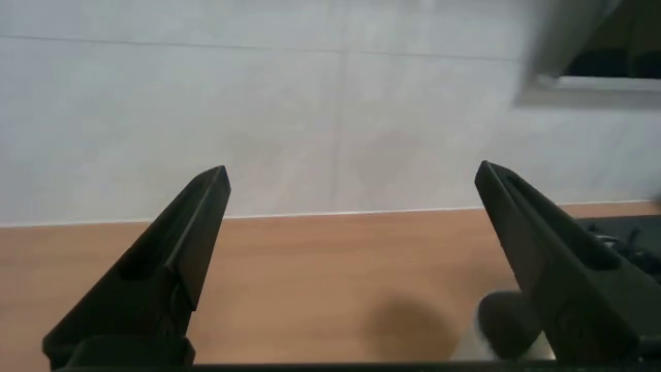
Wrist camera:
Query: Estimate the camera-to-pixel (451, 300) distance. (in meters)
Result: It's 0.659 m away.
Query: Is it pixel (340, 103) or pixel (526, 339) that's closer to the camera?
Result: That's pixel (526, 339).
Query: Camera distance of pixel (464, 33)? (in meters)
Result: Maybe 0.696 m.
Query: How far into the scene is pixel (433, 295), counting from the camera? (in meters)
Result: Roughly 0.664 m from the viewpoint.
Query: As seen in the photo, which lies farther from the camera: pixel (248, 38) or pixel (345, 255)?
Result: It would be pixel (345, 255).
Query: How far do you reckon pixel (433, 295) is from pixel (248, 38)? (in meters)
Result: It's about 0.610 m.
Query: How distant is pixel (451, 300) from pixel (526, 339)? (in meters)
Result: Looks like 0.303 m.
